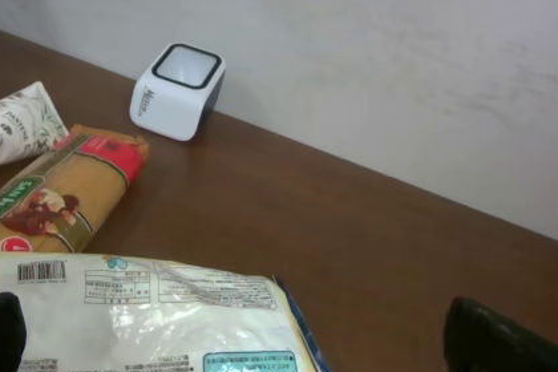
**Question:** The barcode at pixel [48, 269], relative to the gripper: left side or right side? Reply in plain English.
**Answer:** To bring the tool in line with the barcode at pixel [48, 269], nudge it left.

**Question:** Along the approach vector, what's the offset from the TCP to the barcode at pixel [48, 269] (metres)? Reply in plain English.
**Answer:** Looking down the gripper's axis, the fingertips are behind the barcode at pixel [48, 269] by 0.129 metres.

